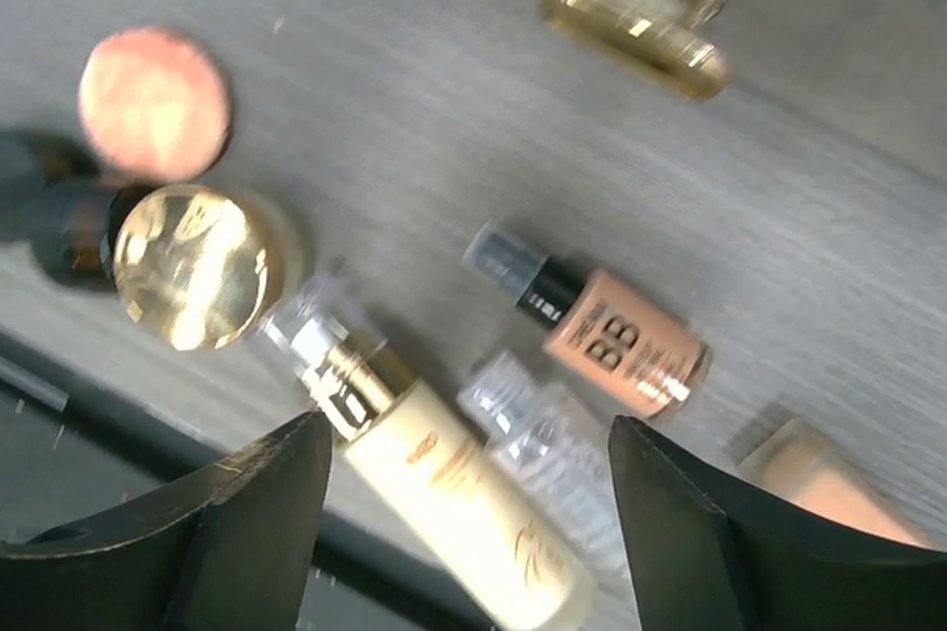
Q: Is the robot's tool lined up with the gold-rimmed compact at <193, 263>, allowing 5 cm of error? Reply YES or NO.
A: NO
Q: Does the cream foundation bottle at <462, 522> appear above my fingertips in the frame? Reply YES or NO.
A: NO
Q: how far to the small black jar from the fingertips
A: 17.3 cm
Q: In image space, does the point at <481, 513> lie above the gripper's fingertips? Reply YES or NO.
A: NO
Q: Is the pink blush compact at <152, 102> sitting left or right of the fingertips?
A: Left
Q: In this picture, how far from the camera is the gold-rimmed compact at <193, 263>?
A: 21.0 cm
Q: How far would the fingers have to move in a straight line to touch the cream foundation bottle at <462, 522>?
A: 9.6 cm
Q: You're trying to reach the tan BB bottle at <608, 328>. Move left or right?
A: Right
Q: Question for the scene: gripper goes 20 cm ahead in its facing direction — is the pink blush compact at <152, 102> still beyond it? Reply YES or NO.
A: NO
